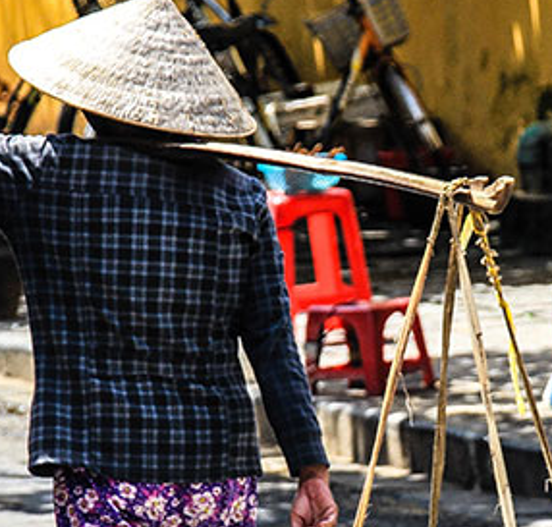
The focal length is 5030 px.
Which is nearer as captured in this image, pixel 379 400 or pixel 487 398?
pixel 487 398

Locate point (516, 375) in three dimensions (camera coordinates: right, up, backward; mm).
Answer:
(425, -198, -8890)

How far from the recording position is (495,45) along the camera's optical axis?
3146 centimetres

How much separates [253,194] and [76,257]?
39 cm

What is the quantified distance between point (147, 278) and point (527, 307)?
16768 millimetres

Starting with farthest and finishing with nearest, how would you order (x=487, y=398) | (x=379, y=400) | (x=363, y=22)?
(x=363, y=22) → (x=379, y=400) → (x=487, y=398)

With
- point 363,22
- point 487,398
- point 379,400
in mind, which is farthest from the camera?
point 363,22

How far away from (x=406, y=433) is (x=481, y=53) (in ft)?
40.6

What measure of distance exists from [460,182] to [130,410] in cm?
80

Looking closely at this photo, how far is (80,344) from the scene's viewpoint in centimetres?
881

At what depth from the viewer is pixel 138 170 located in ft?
28.8

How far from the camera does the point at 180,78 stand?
8810 mm

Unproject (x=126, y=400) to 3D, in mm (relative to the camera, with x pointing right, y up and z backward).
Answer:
(-259, -237, -8715)

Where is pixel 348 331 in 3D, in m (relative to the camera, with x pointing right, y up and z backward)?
(0.31, -0.29, -21.31)

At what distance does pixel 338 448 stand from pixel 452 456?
1.26 meters

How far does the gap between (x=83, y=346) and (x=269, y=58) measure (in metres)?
24.8

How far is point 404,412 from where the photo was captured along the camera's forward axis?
19.9m

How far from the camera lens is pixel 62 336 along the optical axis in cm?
883

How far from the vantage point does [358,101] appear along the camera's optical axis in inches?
1227

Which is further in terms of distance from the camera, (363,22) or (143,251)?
(363,22)

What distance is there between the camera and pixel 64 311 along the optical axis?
8.84 meters

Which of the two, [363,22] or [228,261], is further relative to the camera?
[363,22]

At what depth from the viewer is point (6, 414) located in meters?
22.6
